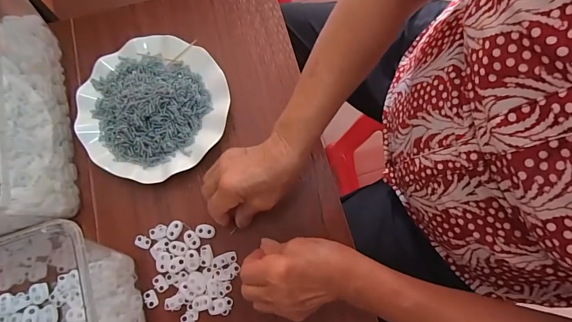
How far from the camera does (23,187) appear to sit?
0.387m

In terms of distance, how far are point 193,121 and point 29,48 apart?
0.694 ft

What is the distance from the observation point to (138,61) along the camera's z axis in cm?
44.6

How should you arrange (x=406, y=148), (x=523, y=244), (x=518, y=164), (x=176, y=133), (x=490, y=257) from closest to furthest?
(x=518, y=164), (x=523, y=244), (x=490, y=257), (x=406, y=148), (x=176, y=133)

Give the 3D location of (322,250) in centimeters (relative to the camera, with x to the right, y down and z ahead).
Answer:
(3.4, 8.4, 32.4)

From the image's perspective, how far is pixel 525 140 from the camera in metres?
0.210

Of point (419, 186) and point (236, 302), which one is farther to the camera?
point (236, 302)

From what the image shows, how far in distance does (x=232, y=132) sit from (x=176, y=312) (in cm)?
21.8

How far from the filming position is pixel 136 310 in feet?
1.238

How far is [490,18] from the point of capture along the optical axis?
8.60 inches

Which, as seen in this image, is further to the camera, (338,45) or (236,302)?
(236,302)

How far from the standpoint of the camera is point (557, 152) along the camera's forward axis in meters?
0.199

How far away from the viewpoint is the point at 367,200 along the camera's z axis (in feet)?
1.474

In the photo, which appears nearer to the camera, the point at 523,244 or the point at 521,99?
the point at 521,99

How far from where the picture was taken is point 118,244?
0.407 metres

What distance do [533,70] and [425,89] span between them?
12.1 centimetres

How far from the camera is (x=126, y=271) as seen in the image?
0.381 meters

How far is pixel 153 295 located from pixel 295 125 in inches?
9.82

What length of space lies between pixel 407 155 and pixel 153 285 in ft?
1.026

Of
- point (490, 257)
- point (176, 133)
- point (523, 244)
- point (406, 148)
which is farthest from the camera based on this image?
point (176, 133)

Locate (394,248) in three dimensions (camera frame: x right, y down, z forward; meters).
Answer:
(0.132, 0.107, 0.419)

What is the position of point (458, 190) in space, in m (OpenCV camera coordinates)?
(0.147, 0.025, 0.293)

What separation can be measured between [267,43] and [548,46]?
0.346 meters
